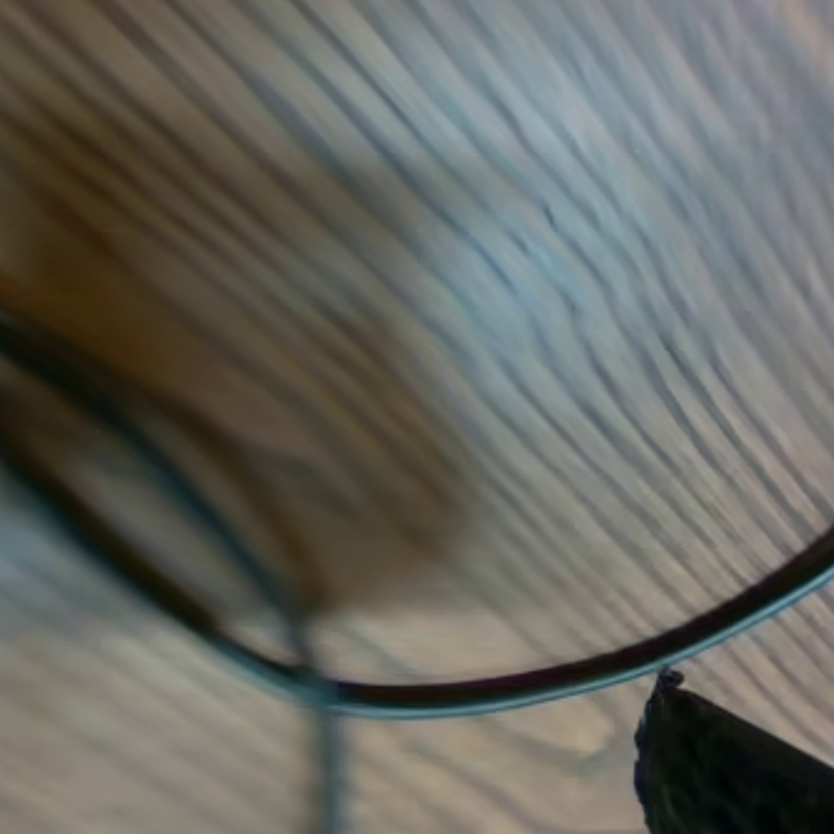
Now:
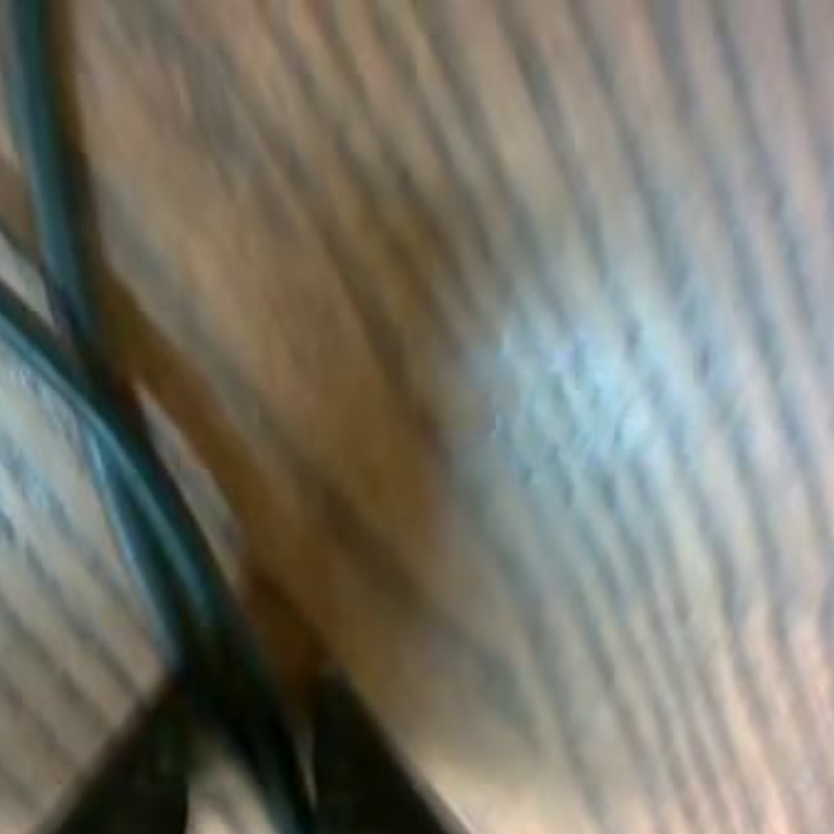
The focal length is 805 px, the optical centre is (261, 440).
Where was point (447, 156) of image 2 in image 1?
[134, 113]
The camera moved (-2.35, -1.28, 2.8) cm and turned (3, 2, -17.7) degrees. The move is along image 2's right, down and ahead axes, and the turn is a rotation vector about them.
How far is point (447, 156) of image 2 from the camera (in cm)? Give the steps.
In image 1: (134, 113)
Lens distortion: small
Corrected for the turn = (134, 113) rotated by (-3, -2, 17.7) degrees = (206, 133)
Shift in x = 206 - 447 = -241 px
Pixels from centre = 206 - 261 = -55 px
Depth = (focal length * move right - pixels from centre * move ahead) / shift = (805 * (-2.35) - (-55) * 2.8) / (-241) = (-1891.75 - (-154)) / (-241) = -1737.75 / (-241) = 7.2 cm
